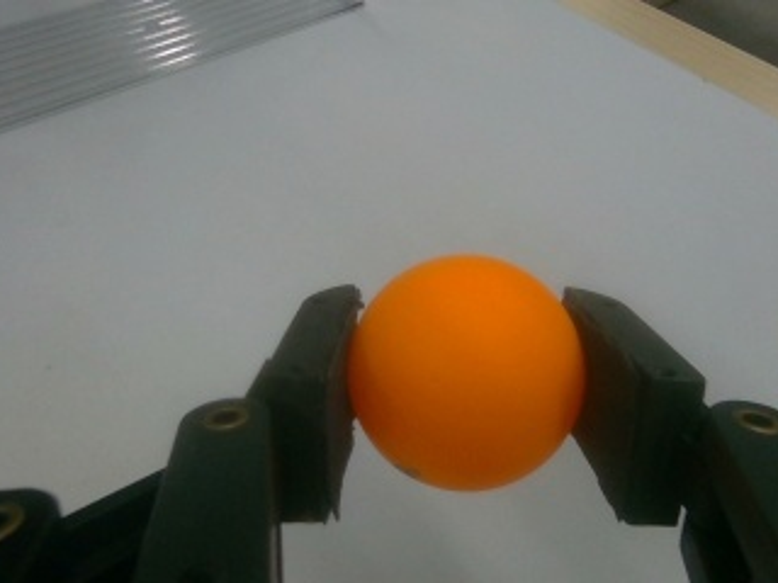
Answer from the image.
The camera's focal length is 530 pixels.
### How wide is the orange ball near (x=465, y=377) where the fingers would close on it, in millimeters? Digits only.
36

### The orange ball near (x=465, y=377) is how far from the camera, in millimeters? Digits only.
74

